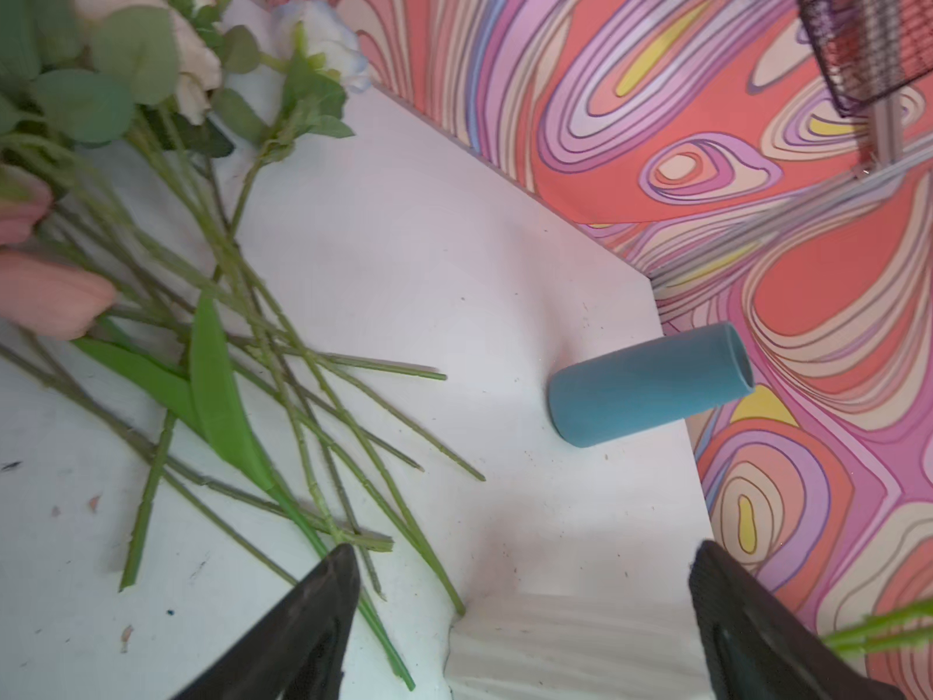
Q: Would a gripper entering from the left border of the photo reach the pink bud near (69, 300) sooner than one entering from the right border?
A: yes
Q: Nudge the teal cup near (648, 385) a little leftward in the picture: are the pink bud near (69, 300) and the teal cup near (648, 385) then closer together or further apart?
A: closer together
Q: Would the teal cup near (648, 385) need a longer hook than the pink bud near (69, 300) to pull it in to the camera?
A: yes
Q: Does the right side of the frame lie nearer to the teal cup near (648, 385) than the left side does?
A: yes
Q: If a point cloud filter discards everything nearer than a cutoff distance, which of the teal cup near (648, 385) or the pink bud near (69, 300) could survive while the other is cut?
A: the teal cup
